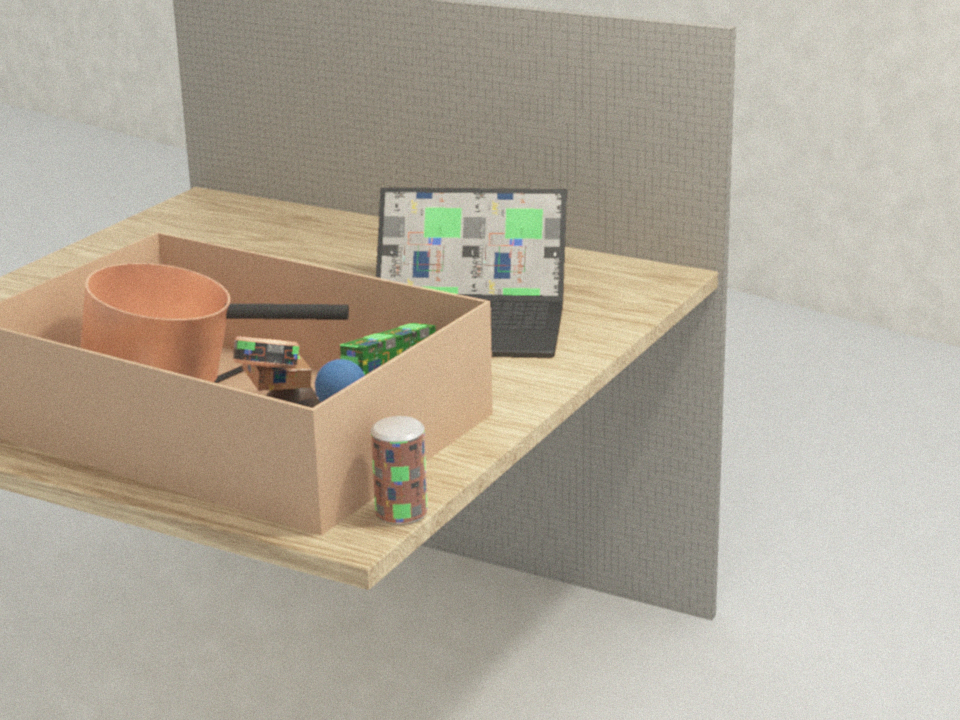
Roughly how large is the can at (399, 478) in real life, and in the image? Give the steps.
Physical size ~ 13.4 cm
Edges: (397, 416), (401, 524)
Apparent size = sqrt((401 - 397)**2 + (524 - 416)**2) = 108 px
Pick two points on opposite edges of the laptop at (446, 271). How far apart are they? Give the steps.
Physical size ~ 30.4 cm
Edges: (376, 270), (563, 273)
Apparent size = sqrt((563 - 376)**2 + (273 - 270)**2) = 187 px
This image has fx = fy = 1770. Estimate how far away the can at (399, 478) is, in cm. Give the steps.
Distance from the camera = focal length * physical size / apparent size = 1770 * 13.4 / 108 = 219.6 cm
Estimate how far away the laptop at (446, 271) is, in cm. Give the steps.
Distance from the camera = focal length * physical size / apparent size = 1770 * 30.4 / 187 = 287.7 cm
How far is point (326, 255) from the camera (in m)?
3.098
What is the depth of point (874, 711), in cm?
297.5
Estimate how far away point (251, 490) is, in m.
2.218
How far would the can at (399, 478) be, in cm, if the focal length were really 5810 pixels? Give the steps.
Distance from the camera = focal length * physical size / apparent size = 5810 * 13.4 / 108 = 720.9 cm
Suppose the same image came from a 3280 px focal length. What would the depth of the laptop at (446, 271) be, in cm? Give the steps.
Distance from the camera = focal length * physical size / apparent size = 3280 * 30.4 / 187 = 533.2 cm
